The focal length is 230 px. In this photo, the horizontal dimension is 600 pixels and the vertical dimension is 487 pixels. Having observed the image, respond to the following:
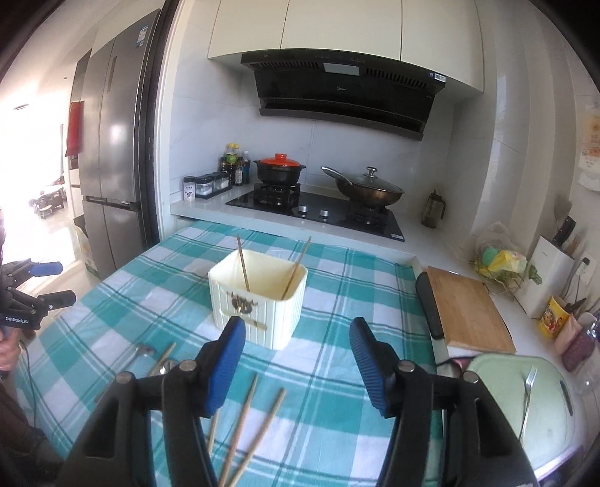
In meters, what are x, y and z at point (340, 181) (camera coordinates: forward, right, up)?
(0.908, 0.182, 0.321)

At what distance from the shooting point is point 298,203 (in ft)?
3.427

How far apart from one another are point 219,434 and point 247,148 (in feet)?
4.576

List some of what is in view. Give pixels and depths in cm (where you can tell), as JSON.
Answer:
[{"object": "pale green tray", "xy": [549, 412]}, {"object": "wooden cutting board", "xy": [465, 311], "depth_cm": 43.3}, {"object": "fork", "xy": [527, 397]}]

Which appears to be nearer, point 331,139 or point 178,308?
point 178,308

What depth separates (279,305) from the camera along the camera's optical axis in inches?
13.97

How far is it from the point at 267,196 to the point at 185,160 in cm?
43.9

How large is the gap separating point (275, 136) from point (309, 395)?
4.232 ft

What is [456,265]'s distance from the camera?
2.279ft

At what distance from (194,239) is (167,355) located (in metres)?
0.491

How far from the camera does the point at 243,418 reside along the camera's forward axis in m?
0.280

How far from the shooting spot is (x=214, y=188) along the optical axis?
105.3 cm

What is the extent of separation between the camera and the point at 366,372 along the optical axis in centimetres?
8.6

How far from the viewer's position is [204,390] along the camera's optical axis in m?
0.065

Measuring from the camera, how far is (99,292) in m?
0.443

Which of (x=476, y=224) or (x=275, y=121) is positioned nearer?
(x=476, y=224)

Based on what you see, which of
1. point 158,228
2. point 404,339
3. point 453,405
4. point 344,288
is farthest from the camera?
point 158,228

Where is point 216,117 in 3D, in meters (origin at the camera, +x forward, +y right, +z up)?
(1.018, -0.428, 0.767)
